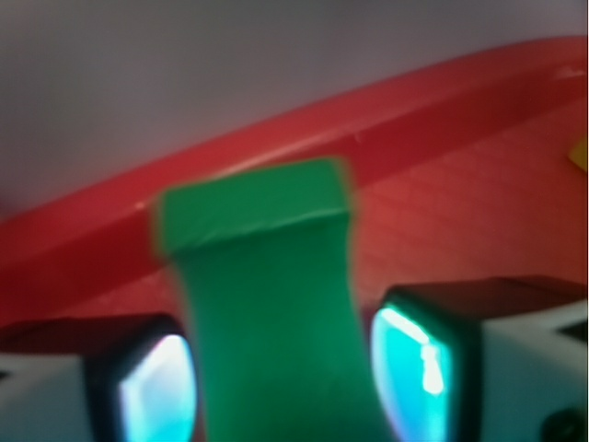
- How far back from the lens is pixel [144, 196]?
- ~2.8 in.
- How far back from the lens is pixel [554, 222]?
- ~3.0 in.
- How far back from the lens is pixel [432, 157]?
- ~3.3 in.
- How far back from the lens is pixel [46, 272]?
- ~2.7 in.
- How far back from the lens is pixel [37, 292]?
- ~2.8 in.
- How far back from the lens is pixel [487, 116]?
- ~3.3 in.
